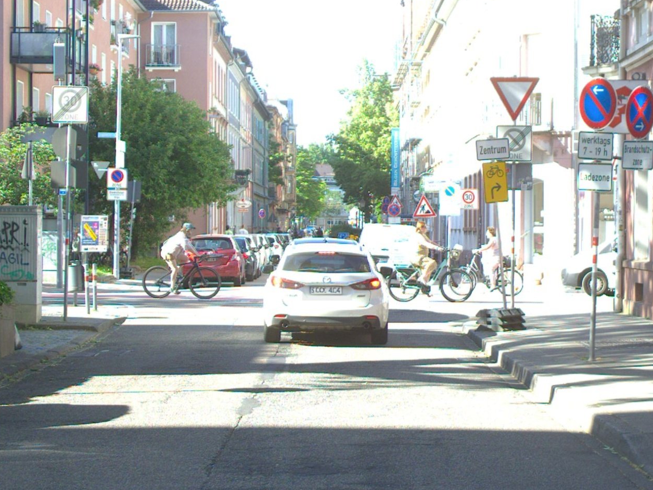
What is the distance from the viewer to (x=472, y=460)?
12650mm

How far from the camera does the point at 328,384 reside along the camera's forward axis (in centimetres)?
1919

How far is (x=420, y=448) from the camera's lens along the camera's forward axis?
44.0ft

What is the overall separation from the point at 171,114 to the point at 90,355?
4234cm

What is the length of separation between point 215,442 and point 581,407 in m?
4.12

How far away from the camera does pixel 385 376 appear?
2045 centimetres

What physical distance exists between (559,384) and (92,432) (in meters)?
5.59

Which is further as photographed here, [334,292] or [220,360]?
[334,292]

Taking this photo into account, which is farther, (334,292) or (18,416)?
(334,292)

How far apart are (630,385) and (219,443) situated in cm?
522

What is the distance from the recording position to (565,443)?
1384cm

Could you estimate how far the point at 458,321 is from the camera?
3215 cm

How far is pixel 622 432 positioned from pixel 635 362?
6.43 m

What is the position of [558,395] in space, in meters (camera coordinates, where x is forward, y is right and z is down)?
(17.94, 2.34, 1.51)

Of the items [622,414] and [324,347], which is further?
[324,347]

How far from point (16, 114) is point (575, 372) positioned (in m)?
36.7

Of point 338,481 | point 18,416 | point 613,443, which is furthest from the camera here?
point 18,416

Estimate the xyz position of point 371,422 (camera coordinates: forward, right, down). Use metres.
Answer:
(15.23, 0.38, 1.50)

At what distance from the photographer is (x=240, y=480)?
11558mm

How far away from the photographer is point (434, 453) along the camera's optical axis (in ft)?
42.6

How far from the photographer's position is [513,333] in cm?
2722

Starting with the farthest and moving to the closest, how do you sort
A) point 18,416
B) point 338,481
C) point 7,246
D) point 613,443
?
point 7,246
point 18,416
point 613,443
point 338,481

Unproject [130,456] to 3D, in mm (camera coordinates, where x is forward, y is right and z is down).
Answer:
(12772, -1405, 1500)
